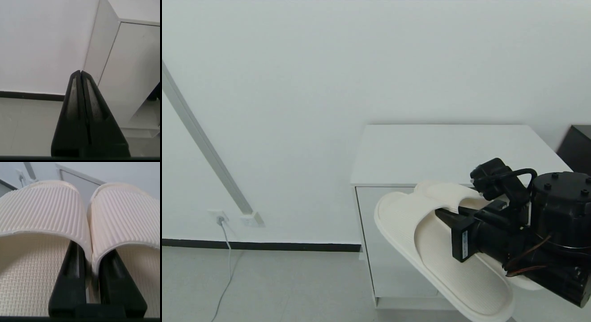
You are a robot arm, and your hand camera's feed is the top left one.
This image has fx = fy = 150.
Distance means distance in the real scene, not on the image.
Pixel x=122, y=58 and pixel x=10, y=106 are 82.2 centimetres apart.
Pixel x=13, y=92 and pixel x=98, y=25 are 71.0 centimetres apart.
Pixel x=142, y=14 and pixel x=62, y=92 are 69.1 centimetres apart.
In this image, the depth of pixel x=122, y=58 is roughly 47.8 centimetres.
